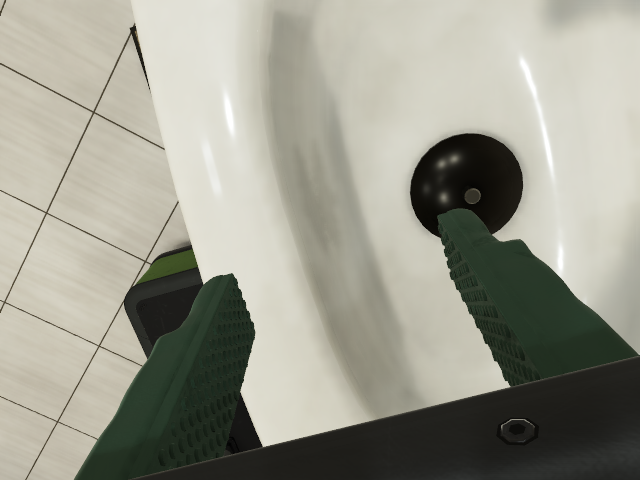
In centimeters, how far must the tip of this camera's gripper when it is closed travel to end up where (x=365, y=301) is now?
40.1

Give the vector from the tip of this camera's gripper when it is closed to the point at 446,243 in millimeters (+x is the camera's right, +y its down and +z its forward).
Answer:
(32, -11, -13)

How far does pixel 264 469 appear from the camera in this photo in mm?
71

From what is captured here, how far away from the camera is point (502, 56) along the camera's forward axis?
528mm

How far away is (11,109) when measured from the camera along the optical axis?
1281 mm

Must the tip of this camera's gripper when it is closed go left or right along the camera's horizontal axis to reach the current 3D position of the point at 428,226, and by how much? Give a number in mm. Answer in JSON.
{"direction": "right", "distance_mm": 107}

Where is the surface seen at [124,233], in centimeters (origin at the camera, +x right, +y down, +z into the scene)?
(-48.7, -1.6, 137.2)

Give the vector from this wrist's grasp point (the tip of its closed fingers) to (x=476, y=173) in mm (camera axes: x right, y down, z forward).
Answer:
(150, -79, 369)

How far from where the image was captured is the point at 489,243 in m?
0.142

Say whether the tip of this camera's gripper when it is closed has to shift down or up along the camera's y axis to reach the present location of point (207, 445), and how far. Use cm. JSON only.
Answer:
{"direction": "down", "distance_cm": 3.4}

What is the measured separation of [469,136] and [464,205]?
0.228ft

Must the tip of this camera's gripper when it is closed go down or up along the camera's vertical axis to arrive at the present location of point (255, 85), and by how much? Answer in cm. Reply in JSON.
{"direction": "up", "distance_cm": 13.3}

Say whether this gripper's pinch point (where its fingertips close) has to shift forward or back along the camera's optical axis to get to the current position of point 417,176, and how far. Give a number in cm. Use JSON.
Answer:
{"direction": "forward", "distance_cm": 38.0}

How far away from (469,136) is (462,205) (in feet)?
0.228

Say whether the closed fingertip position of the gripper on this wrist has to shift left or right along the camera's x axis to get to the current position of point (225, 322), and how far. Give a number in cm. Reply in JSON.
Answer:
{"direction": "left", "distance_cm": 3.6}

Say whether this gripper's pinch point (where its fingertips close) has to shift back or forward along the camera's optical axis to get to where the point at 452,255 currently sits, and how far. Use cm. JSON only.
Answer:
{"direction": "back", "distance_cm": 2.3}

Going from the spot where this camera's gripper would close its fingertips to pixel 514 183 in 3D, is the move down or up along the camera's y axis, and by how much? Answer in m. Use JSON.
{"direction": "up", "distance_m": 0.070}

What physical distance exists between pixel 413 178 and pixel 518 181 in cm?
10.7

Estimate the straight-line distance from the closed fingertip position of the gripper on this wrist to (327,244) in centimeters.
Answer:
35.2

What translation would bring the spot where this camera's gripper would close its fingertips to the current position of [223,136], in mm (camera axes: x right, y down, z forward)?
(-85, -95, 258)
